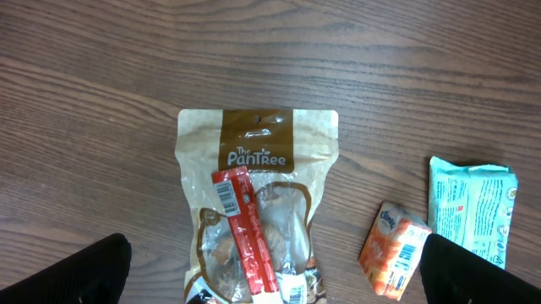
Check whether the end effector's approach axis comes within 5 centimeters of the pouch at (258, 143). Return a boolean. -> True
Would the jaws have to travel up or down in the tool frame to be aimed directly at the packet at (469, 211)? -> To aim directly at the packet at (469, 211), the end effector must shift, in its own frame, down.
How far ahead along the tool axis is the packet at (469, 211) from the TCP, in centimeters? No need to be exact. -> To be level with the packet at (469, 211), the gripper must still advance 14 centimeters.
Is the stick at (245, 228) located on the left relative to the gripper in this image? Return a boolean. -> True
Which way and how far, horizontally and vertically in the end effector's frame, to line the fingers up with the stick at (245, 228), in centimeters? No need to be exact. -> To center the stick at (245, 228) on the tool axis, the gripper moves 2 centimeters to the left and 10 centimeters down.
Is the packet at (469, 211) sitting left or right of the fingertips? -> Relative to my fingers, the packet at (469, 211) is on my right.
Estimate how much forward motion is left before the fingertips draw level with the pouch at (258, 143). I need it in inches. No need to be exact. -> The axial distance from the jaws to the pouch at (258, 143) is 7 inches.
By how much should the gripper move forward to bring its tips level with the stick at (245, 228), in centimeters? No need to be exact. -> For the fingertips to be even with the stick at (245, 228), the arm must advance 13 centimeters.
